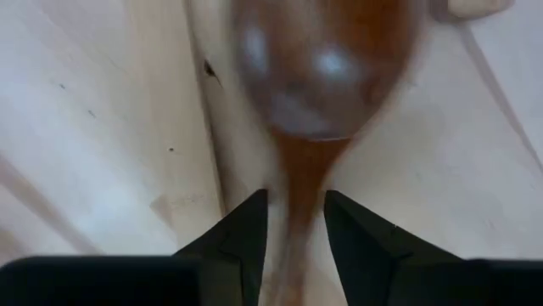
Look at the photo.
Input: Along the viewing direction, how far away is the spot at pixel (110, 212)? Reply in plain English.
Output: Roughly 11.6 cm.
Input: Along the viewing direction, how far away is the spot at pixel (332, 212)? Reply in plain English.
Output: Roughly 9.1 cm.
Input: Along the viewing direction, how far away is the spot at pixel (187, 269)? Reply in plain English.
Output: Roughly 3.5 cm.
